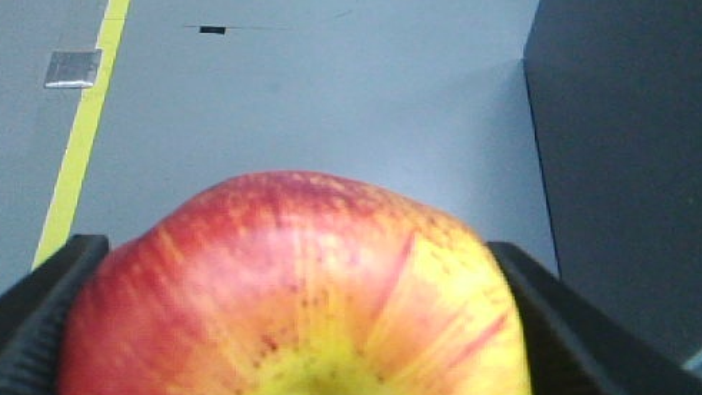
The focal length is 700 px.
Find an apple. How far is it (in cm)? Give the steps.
Pixel: (306, 325)
Edges: (66, 325), (519, 325)
Span in the image = 519 - 66 = 453 px
Real span ~ 6.7 cm
Distance from the camera = focal length * real span / span in the image = 700 * 6.7 / 453 = 10.4 cm
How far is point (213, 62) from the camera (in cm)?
165.5
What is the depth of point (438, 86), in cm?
156.9
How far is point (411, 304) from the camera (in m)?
0.100
